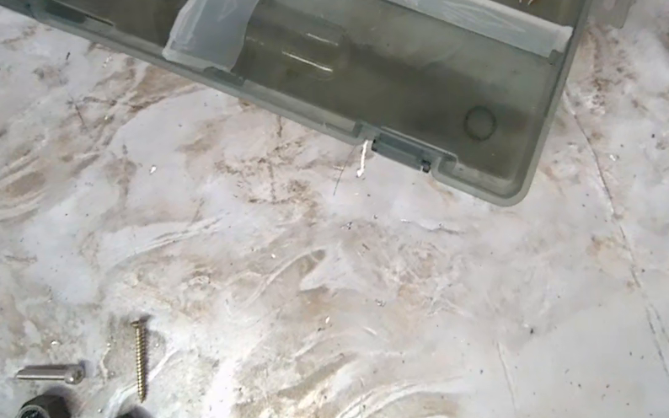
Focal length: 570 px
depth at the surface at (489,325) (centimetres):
26.7
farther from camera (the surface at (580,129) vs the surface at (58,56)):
surface at (58,56)
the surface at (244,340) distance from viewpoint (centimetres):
30.3
